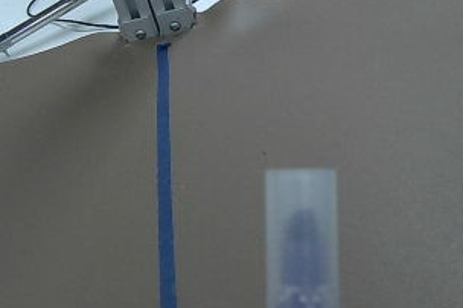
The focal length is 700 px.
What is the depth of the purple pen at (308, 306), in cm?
13.8
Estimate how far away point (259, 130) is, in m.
0.518
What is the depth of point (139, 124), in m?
0.554
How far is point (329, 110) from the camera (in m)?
0.518
